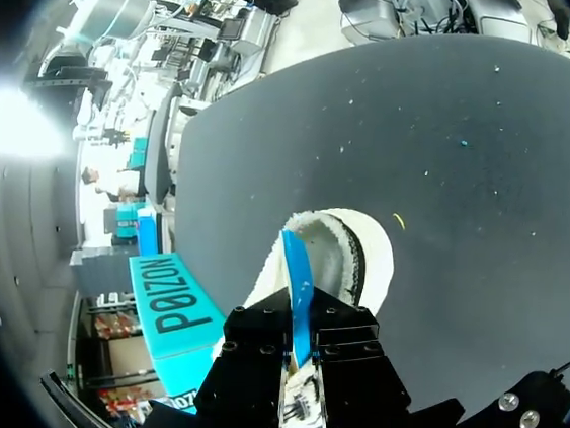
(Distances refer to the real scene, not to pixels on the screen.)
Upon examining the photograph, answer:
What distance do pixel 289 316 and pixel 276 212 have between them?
0.491 feet

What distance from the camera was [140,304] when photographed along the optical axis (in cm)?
31.8

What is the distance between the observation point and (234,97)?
31.2cm

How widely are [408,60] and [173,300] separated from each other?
49.7 centimetres

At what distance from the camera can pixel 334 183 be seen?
0.563ft

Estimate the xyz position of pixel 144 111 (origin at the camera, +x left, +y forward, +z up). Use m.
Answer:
(2.593, 2.937, 1.843)

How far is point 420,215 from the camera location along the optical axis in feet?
0.393

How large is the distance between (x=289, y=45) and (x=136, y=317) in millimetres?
4356

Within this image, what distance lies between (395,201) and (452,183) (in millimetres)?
43

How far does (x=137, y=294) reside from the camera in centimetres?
34.5

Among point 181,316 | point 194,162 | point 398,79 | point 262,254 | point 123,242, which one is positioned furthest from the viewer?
point 123,242

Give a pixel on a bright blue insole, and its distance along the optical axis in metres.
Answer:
[296,295], 0.093 metres

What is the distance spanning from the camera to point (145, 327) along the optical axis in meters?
0.265

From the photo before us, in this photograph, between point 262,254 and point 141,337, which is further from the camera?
point 141,337

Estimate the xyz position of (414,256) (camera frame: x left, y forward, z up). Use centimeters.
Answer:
(-8.6, 12.3, -2.8)

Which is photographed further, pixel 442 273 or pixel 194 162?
pixel 194 162

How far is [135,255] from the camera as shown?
4.483ft

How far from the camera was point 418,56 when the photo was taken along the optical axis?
10.5 centimetres
